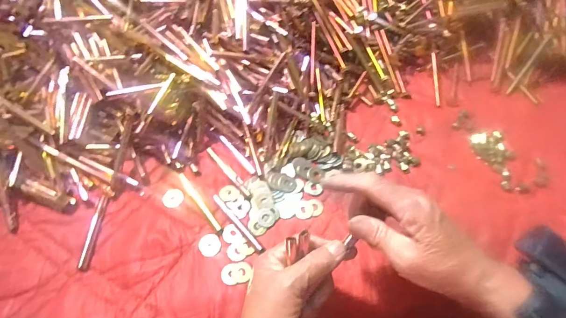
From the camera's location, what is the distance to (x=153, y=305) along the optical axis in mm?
368

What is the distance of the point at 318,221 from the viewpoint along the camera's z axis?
415 millimetres

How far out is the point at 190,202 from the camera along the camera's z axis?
16.95 inches

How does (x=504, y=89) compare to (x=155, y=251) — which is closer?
(x=155, y=251)

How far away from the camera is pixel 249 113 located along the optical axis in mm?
464

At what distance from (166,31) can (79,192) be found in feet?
0.771

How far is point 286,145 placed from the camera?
46.1cm

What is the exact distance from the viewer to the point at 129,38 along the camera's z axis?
463 millimetres

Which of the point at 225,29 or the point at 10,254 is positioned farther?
the point at 225,29

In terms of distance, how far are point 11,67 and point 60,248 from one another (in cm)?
29.7

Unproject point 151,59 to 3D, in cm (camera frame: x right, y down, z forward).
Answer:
(-17.5, -13.2, 46.9)

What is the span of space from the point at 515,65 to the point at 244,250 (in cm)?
47.7

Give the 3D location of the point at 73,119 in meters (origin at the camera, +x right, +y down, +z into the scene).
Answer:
(-0.273, -0.051, 0.461)

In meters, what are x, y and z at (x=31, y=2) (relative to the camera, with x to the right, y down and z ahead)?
(-0.386, -0.241, 0.543)

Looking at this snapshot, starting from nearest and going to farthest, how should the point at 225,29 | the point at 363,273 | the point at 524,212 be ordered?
1. the point at 363,273
2. the point at 524,212
3. the point at 225,29

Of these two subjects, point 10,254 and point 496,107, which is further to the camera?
point 496,107

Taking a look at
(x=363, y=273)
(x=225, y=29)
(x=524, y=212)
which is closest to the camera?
(x=363, y=273)

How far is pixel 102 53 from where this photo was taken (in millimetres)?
480

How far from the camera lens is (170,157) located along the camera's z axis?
0.454 metres

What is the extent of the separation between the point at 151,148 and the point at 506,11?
1.873 feet

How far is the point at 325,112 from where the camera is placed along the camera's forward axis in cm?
50.1

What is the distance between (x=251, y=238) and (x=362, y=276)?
0.418 ft

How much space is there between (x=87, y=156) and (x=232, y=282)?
0.832 feet
